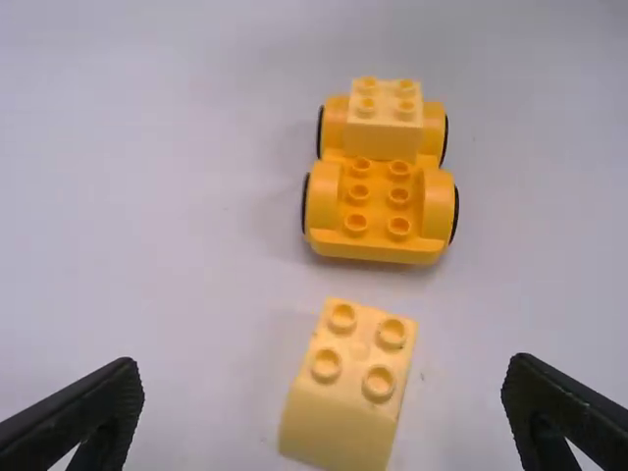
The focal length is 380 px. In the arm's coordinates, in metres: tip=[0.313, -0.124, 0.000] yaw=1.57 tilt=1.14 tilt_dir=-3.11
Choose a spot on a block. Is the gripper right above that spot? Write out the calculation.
Block: at (345, 396)
Spot straight below the gripper: (329, 400)
Gap right in the picture: about 0.005 m
Gap up in the picture: about 0.001 m
Picture right, in the arm's axes = (cos(yaw), sin(yaw)) = (cos(1.57), sin(1.57)) = (0.001, 1.000)
Picture up, in the arm's axes = (-sin(yaw), cos(yaw)) = (-1.000, 0.001)
Move = gap right * picture right + gap up * picture up = 0.005 * (0.001, 1.000) + 0.001 * (-1.000, 0.001) = (-0.001, 0.005) m
New position = tip + move = (0.313, -0.124) + (-0.001, 0.005) = (0.312, -0.119) m
Distance to move = sqrt((-0.001)^2 + 0.005^2) = 0.005 m
Lined up (within 0.02 m)? 0.005 < 0.02, so yes
